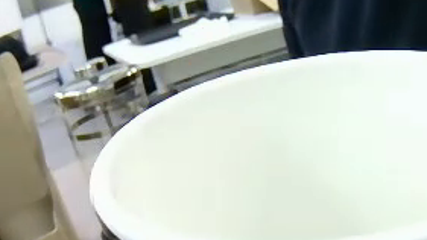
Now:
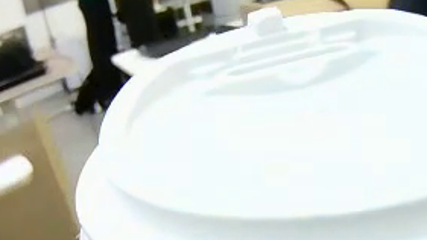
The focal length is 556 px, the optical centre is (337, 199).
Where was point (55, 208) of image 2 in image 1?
[20, 153]
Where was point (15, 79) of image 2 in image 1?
hidden
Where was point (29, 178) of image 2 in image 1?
out of view
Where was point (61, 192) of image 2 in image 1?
[26, 135]
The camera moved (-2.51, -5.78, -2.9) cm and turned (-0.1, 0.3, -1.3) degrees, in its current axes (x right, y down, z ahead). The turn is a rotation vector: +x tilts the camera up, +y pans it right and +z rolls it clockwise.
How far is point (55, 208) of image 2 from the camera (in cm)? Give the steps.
In image 1: (20, 153)
Lens distortion: too large to triangulate
Estimated depth ≈ 46.8 cm
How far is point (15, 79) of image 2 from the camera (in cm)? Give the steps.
In image 1: hidden, so can't triangulate
Estimated depth ≈ 175.7 cm
